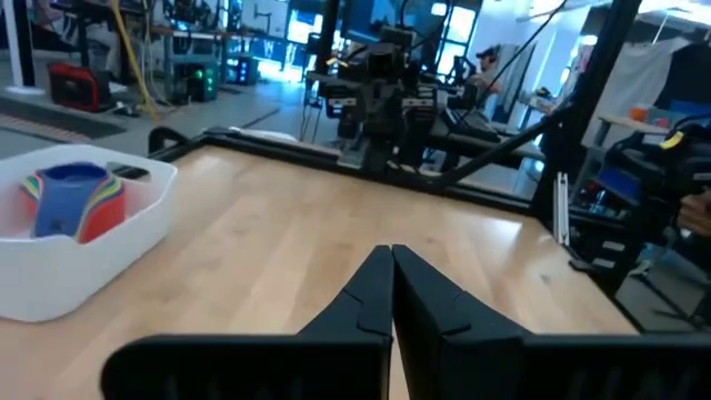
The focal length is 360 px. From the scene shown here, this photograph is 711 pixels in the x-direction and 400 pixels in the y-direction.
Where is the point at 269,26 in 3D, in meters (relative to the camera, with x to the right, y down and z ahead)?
(-1.089, -2.159, 4.362)

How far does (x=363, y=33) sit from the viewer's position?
3.388 ft

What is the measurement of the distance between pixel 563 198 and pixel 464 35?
394.2 cm

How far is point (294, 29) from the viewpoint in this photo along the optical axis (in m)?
4.348

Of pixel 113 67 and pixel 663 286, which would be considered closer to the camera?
pixel 663 286

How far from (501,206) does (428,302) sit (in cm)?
73.6

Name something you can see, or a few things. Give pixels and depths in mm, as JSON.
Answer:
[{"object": "basket", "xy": [77, 240], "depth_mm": 303}]

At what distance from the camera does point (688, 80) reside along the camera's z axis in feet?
9.700

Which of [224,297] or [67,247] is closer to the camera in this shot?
[67,247]

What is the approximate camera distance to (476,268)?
505 mm

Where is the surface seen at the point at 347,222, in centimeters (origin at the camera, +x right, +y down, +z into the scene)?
(-1.8, 3.0, 55.5)

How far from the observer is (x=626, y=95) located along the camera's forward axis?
345.6cm

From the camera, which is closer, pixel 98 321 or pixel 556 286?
pixel 98 321

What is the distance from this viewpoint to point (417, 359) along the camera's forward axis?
2.97 inches

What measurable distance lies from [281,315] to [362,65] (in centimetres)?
41.2

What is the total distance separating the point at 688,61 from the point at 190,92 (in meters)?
4.899

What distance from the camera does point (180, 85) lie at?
4.124 m

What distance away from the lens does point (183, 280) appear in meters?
0.365
